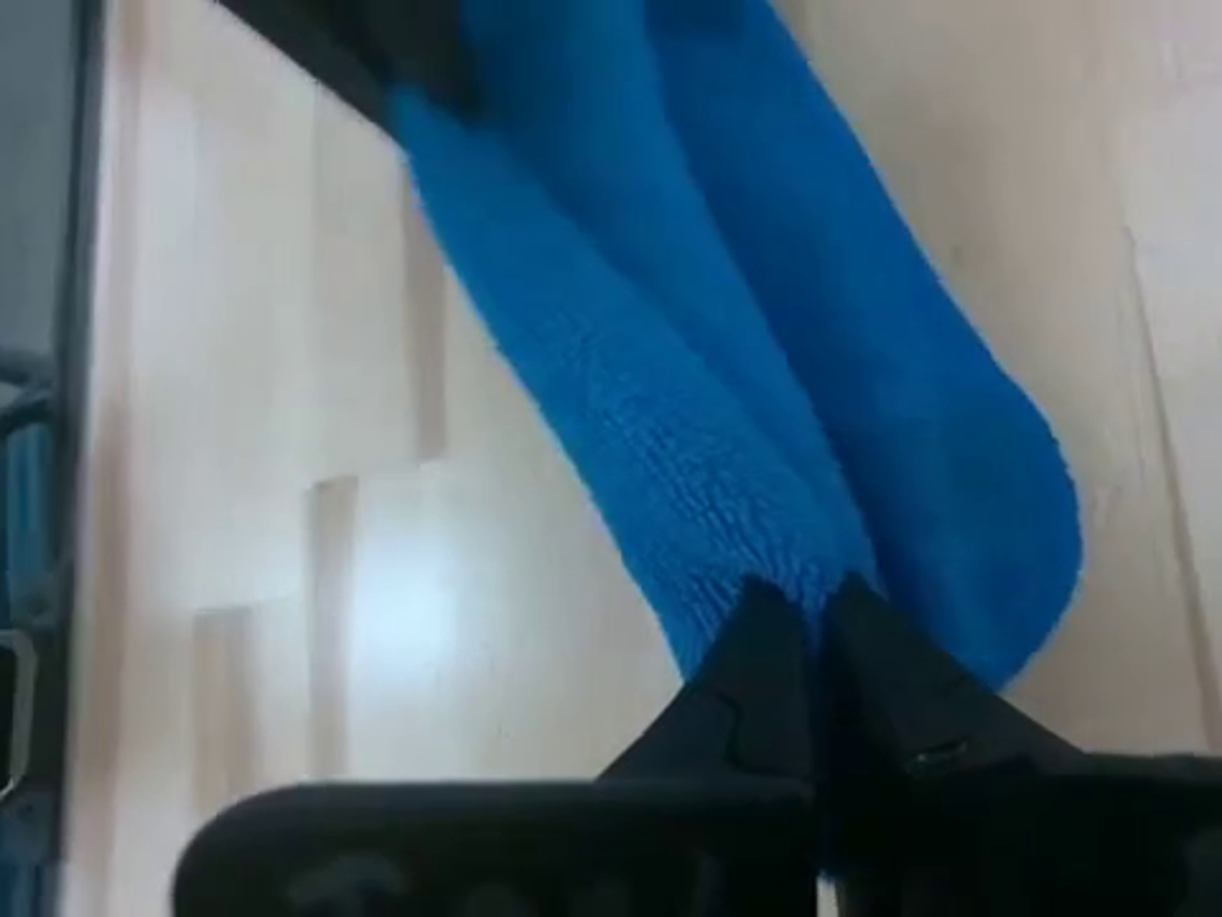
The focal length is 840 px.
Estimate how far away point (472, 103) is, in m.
0.135
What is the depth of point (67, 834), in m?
0.225
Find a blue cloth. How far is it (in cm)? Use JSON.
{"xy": [803, 436], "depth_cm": 11.9}
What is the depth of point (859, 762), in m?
0.074
